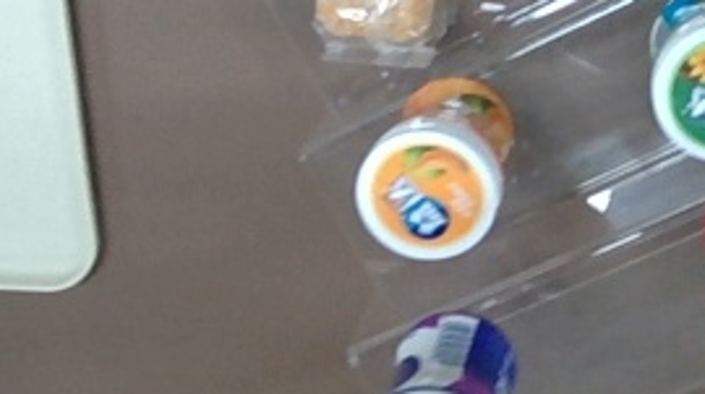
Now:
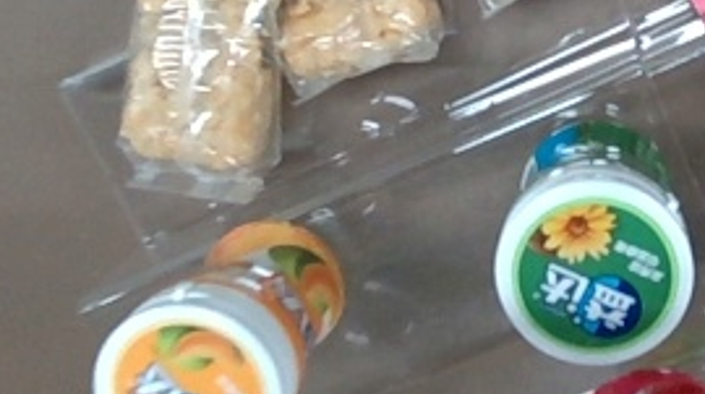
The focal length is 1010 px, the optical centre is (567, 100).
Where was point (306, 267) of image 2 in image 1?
[488, 109]
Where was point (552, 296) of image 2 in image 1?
[696, 111]
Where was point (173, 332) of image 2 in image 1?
[416, 151]
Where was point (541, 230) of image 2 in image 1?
[688, 62]
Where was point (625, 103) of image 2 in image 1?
out of view
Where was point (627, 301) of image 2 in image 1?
out of view
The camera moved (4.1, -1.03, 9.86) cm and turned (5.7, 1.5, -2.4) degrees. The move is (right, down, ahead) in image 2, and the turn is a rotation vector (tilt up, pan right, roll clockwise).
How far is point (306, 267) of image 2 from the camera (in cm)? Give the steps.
Match in image 1: (488, 109)
Lens distortion: small
Corrected for the turn = (488, 109) rotated by (-5.7, -1.5, 2.4) degrees = (458, 206)
Shift in x = 458 - 306 = 152 px
Pixels from centre = 458 - 567 = -109 px
Depth = (focal length · move right - pixels from centre · move ahead) / shift = (1010 · 4.1 - (-109) · 9.86) / 152 = (4141 - (-1074.74)) / 152 = 5215.74 / 152 = 34.3 cm
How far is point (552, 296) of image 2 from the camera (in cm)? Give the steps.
Match in image 1: (696, 111)
Lens distortion: small
Corrected for the turn = (696, 111) rotated by (-5.7, -1.5, 2.4) degrees = (667, 217)
Shift in x = 667 - 552 = 115 px
Pixels from centre = 667 - 567 = 100 px
Depth = (focal length · move right - pixels from centre · move ahead) / shift = (1010 · 4.1 - 100 · 9.86) / 115 = (4141 - 986) / 115 = 3155 / 115 = 27.4 cm
